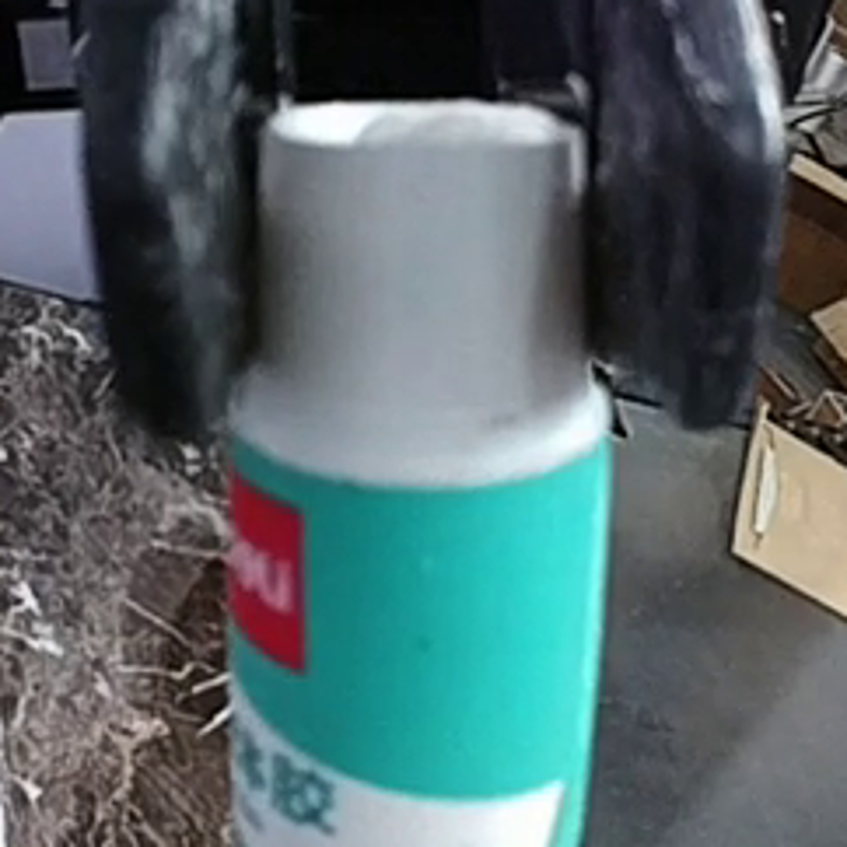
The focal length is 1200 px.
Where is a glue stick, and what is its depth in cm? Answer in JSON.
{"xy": [411, 649], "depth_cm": 5.7}
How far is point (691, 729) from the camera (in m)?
0.59
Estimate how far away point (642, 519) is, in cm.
75.0
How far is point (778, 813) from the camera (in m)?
0.55
